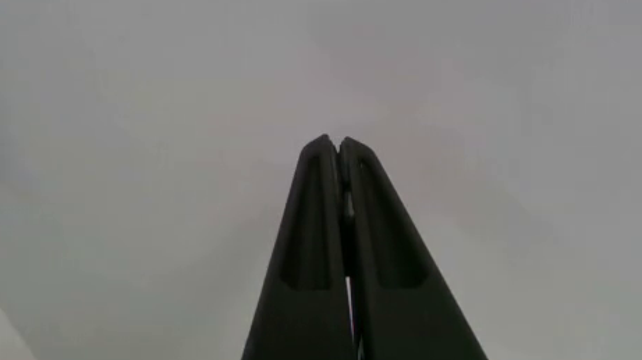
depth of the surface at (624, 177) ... 193 millimetres
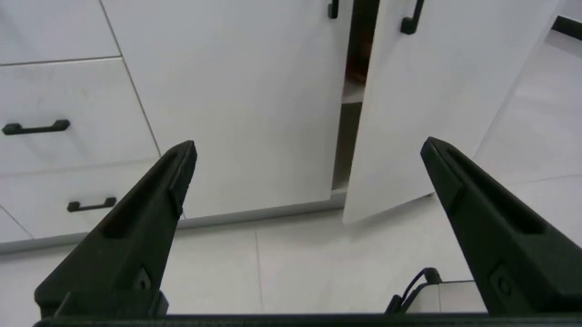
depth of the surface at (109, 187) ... 653 millimetres
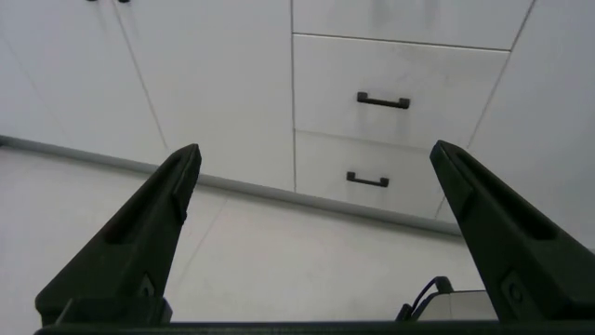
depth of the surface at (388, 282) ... 751 millimetres
